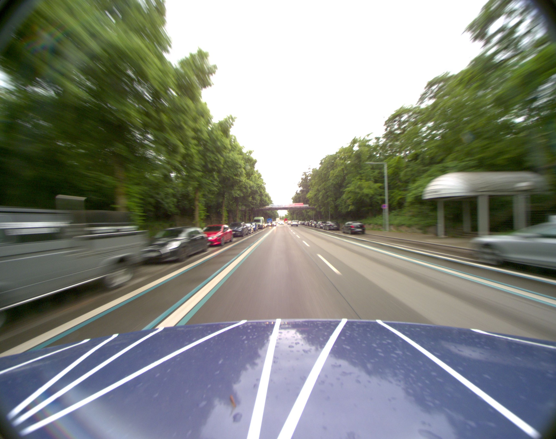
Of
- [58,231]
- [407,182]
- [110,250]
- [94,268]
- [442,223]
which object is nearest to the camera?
[58,231]

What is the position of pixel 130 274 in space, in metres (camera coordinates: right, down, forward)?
(-3.92, 1.40, 5.17)

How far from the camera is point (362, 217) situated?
36078 millimetres

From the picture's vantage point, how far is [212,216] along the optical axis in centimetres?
3591

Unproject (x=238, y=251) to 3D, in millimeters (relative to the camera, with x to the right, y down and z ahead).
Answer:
(-2339, 1683, 11146)

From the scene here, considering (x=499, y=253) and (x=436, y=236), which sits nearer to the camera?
(x=499, y=253)

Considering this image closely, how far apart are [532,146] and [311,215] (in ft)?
181

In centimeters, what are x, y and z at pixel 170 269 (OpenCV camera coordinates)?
(-406, 178, 733)

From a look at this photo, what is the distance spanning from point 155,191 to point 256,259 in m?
17.0

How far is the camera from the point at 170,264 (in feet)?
25.5

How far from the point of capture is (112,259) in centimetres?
511

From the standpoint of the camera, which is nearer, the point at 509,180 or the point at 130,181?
the point at 130,181

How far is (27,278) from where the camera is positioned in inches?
123

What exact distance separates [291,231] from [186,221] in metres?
15.0

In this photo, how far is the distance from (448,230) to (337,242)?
9.66 meters

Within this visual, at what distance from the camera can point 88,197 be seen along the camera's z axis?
12610 millimetres

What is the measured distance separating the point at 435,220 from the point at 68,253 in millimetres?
23332

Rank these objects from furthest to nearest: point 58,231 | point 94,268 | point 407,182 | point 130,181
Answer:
point 407,182 → point 130,181 → point 94,268 → point 58,231

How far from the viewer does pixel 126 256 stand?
16.7ft

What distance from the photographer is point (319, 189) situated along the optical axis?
37588 millimetres

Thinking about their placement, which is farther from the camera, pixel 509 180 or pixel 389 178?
pixel 389 178

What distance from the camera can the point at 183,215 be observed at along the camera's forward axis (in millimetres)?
25958

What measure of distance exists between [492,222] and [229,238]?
19675 millimetres
